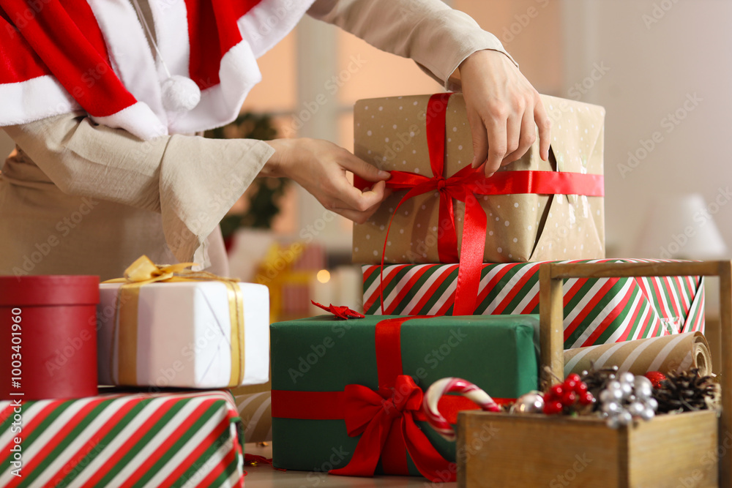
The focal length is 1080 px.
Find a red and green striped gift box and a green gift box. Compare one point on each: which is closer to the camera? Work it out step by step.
Red and green striped gift box: at (521, 297), depth ≈ 130.8 cm
Green gift box: at (387, 387), depth ≈ 118.7 cm
Compare the depths: 118.7 < 130.8
Closer to the camera: green gift box
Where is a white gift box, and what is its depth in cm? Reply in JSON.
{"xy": [186, 335], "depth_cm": 105.0}
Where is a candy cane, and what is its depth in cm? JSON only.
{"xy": [453, 388], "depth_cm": 104.0}
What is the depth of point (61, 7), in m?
1.304
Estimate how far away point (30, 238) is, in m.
1.469
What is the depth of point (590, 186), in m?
1.469
